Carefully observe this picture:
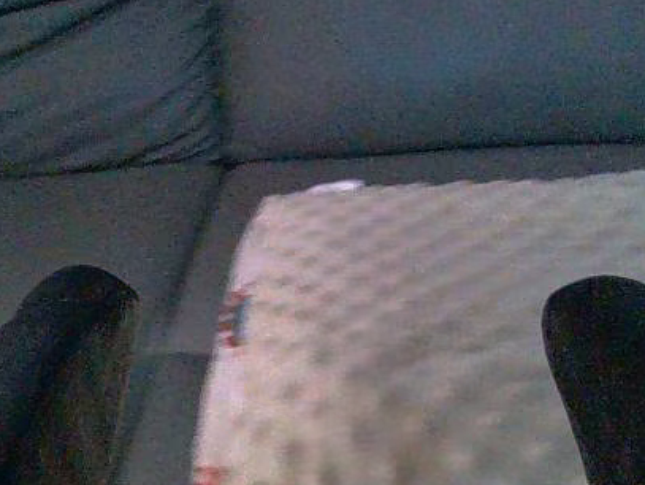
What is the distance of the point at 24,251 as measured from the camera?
0.506 metres

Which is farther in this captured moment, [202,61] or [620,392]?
[202,61]

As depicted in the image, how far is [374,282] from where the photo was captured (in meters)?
0.322

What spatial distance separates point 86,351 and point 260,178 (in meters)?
0.531

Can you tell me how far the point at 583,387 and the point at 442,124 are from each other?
1.799ft

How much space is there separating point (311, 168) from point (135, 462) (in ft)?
1.168

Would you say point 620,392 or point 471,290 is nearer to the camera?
point 620,392

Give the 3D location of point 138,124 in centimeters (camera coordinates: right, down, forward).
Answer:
(-18.2, -11.7, 63.8)

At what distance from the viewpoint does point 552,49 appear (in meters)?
0.596

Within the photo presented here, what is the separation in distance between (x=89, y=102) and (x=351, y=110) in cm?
25.4

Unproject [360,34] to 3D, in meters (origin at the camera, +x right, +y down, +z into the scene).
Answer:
(0.035, -0.195, 0.615)

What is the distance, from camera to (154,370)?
38.0 centimetres

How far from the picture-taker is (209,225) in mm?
530

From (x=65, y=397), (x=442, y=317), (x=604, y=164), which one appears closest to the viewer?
(x=65, y=397)

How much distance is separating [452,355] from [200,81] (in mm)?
467

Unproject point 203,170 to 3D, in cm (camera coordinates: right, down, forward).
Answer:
(-11.4, -6.9, 62.1)

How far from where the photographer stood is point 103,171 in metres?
0.622

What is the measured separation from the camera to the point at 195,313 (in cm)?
42.7

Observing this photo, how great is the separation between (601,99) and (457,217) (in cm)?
31.1

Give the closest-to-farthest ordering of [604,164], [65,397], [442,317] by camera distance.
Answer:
[65,397] → [442,317] → [604,164]

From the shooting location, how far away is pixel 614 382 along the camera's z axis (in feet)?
0.270

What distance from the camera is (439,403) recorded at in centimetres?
24.4
